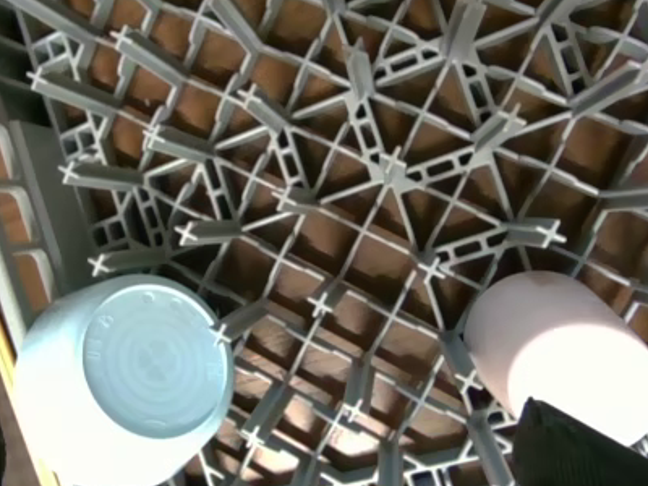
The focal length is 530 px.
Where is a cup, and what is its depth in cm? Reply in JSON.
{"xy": [558, 353], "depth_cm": 21.1}
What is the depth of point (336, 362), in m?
0.340
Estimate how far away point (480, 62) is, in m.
0.295
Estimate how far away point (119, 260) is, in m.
0.291
